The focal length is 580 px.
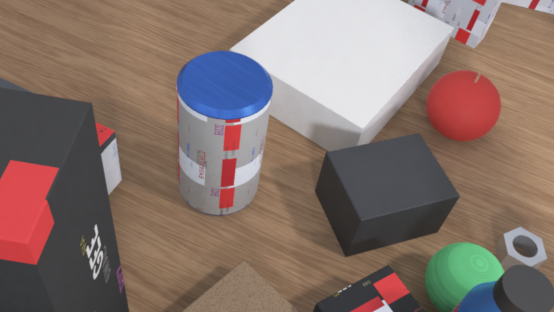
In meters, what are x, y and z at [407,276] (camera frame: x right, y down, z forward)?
(0.102, 0.094, 0.455)

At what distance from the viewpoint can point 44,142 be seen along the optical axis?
23.0 centimetres

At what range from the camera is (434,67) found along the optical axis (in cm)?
61.2

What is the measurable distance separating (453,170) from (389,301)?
0.184 meters

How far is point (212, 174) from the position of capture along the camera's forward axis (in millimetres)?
423

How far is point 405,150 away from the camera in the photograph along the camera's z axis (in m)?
0.465

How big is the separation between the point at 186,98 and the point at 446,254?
0.703ft

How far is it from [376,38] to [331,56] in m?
0.056

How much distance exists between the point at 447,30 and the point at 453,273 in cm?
27.8

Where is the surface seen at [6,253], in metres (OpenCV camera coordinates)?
(-0.097, 0.035, 0.209)

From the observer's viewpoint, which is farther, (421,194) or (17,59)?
(17,59)

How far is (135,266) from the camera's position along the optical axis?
1.420 feet

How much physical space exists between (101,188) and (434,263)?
0.250 m

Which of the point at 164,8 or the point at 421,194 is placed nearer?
the point at 421,194

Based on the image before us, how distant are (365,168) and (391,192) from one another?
0.090 ft

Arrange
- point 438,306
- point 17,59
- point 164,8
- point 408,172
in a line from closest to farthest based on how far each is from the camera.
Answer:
point 438,306 < point 408,172 < point 17,59 < point 164,8

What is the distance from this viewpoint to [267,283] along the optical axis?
41.1cm

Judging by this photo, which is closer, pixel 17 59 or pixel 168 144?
pixel 168 144

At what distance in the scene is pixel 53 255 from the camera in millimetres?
231

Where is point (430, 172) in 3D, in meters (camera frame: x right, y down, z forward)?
(0.120, 0.013, 0.454)

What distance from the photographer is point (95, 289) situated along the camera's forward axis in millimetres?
304

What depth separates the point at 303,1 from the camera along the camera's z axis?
1.911 ft

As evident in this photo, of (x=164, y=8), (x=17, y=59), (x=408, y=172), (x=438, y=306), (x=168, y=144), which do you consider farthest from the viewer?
(x=164, y=8)
